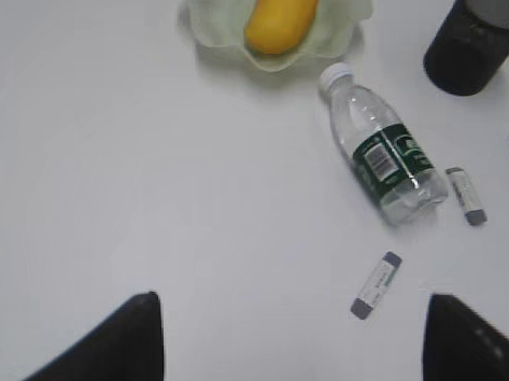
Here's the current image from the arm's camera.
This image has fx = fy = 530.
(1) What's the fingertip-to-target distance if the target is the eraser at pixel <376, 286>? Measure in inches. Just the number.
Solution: 14.0
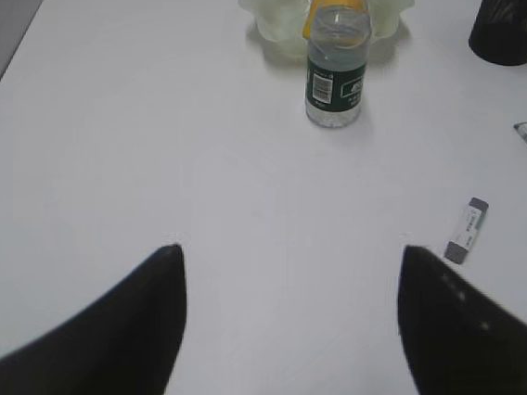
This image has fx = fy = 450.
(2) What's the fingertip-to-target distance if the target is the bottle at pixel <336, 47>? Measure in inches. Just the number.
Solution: 12.6
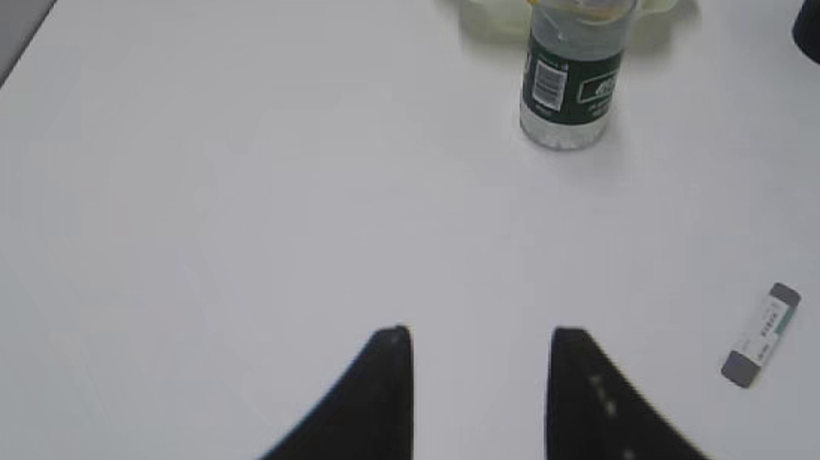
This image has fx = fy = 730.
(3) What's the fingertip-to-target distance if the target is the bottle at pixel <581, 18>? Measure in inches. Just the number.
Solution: 12.5
